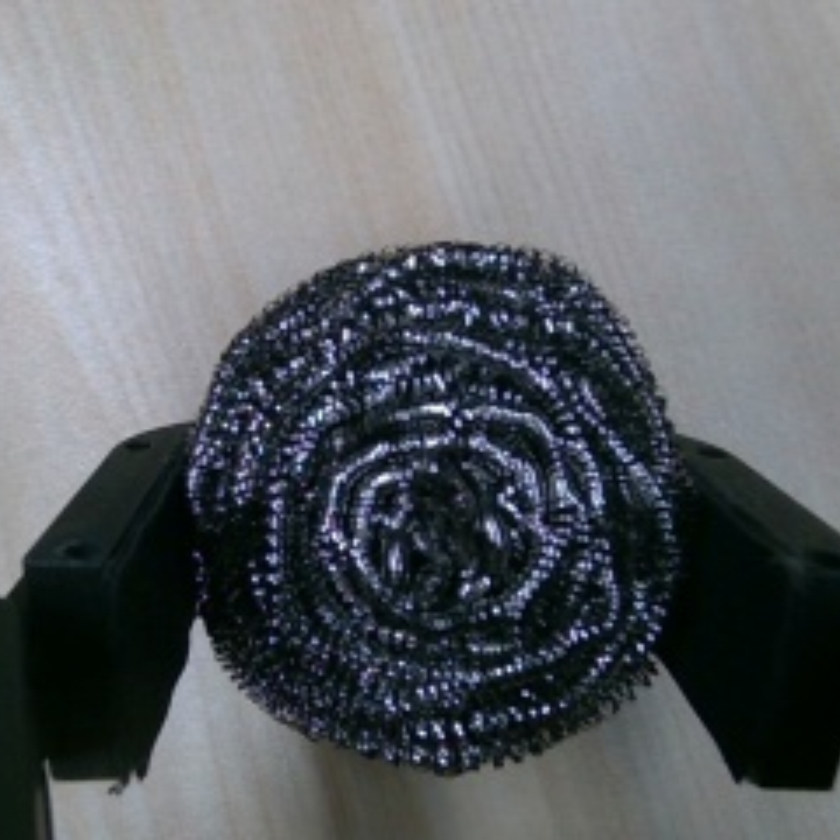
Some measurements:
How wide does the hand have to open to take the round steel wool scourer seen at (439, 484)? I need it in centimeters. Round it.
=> approx. 5 centimeters
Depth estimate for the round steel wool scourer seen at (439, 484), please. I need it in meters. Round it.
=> approx. 0.07 meters
